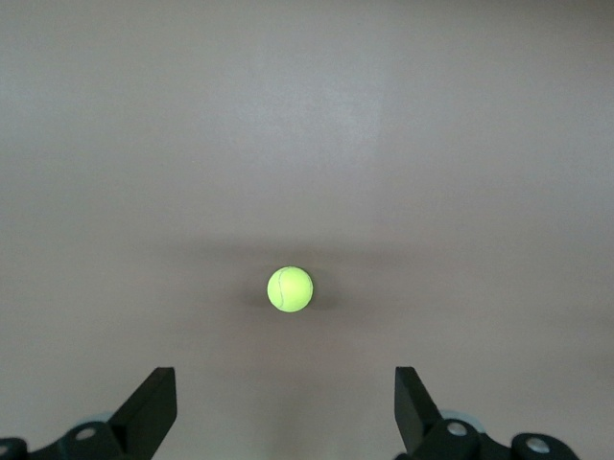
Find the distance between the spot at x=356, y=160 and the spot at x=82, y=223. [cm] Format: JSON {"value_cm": 42.3}
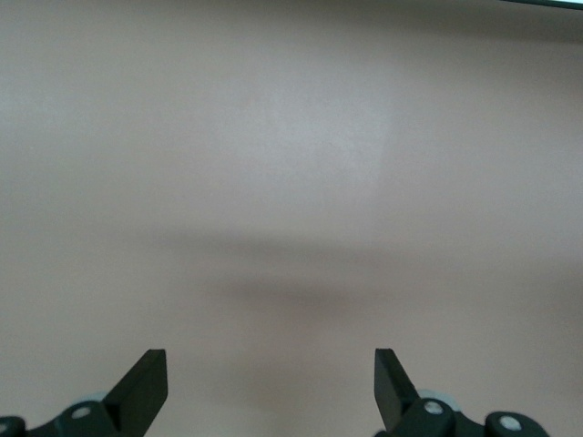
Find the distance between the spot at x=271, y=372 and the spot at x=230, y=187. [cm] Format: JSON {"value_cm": 33.2}
